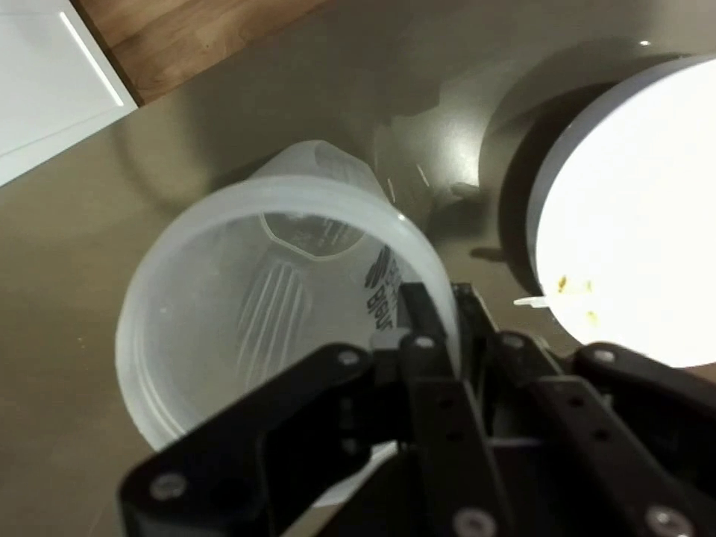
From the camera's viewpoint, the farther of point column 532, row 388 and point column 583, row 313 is point column 583, row 313.
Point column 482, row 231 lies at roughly 34.6 centimetres from the camera.
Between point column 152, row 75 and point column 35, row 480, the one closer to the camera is point column 35, row 480.
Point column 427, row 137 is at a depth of 32.0 centimetres.
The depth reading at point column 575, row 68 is 30.6 centimetres.
